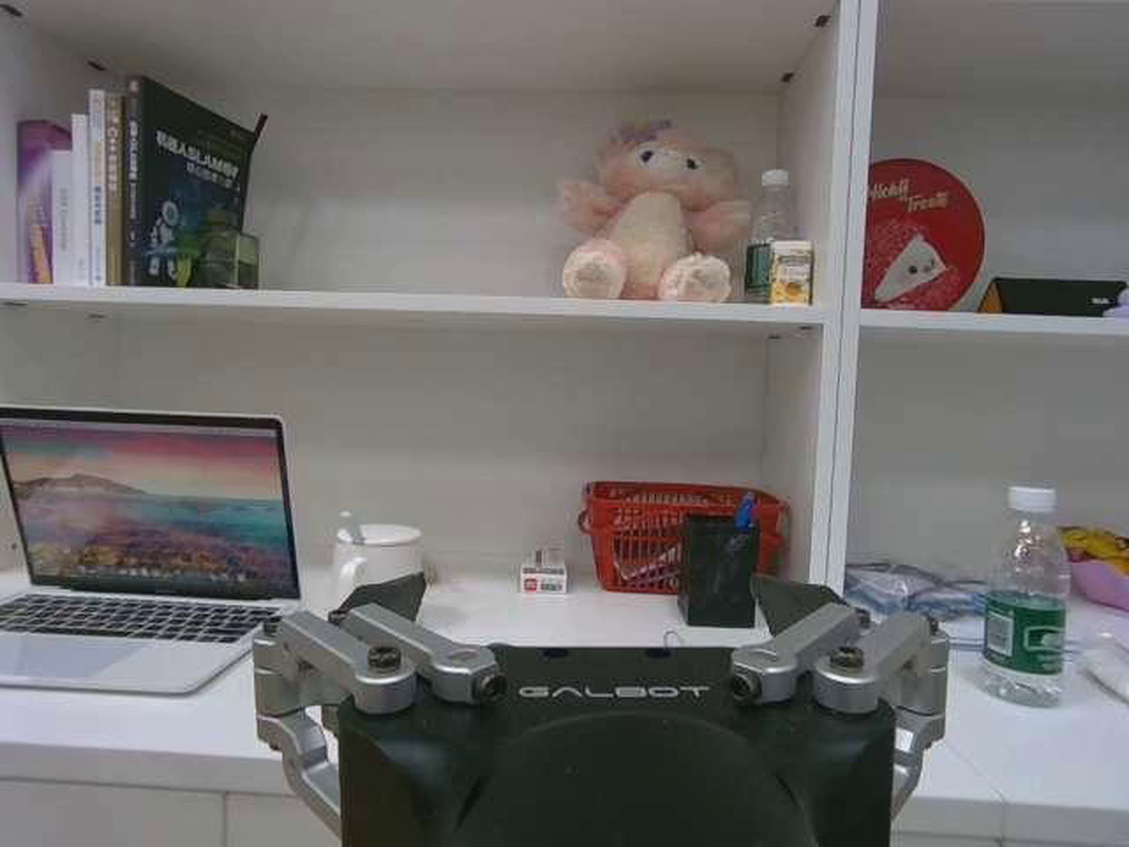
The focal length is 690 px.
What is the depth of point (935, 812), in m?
0.428
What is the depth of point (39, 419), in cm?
67.9
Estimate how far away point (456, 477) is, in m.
1.008
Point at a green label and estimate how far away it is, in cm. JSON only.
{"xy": [1020, 602], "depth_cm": 55.6}
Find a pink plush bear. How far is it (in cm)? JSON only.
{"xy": [650, 216], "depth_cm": 85.1}
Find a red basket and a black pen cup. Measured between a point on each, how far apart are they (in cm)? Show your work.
Red basket: pixel (664, 528), depth ≈ 82.0 cm
Black pen cup: pixel (717, 569), depth ≈ 72.5 cm
Difference across the image ≈ 5.0 cm
Depth difference = 82.0 − 72.5 = 9.5 cm
Total distance = √(difference across the image² + depth difference²) = √(5.0² + 9.5²) = 10.7 cm
